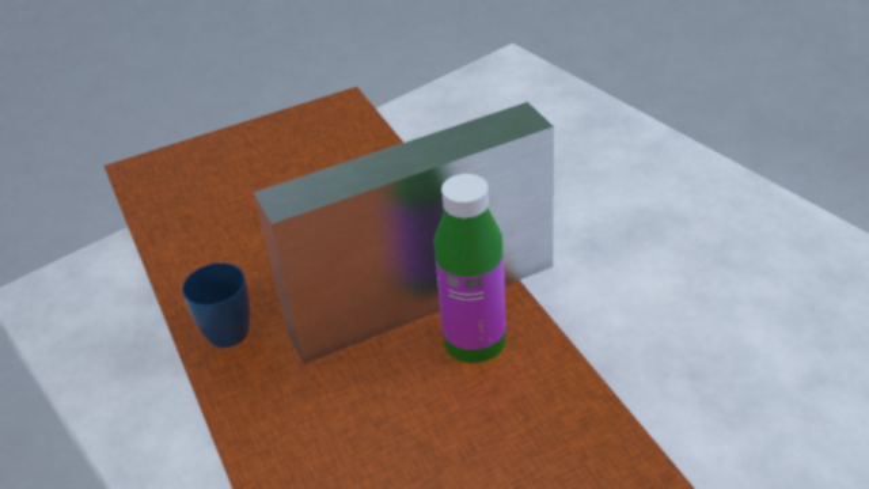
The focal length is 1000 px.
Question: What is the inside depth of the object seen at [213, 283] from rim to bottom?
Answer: 0.049 metres

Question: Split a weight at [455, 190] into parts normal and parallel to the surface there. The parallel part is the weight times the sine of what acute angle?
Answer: 0 deg

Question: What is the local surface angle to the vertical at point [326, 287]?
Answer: 0 deg

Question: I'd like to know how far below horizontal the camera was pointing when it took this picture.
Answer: 41 deg

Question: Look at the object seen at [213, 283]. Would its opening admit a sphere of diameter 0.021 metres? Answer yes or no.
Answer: yes

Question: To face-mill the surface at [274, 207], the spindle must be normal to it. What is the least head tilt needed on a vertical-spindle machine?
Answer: 0 deg

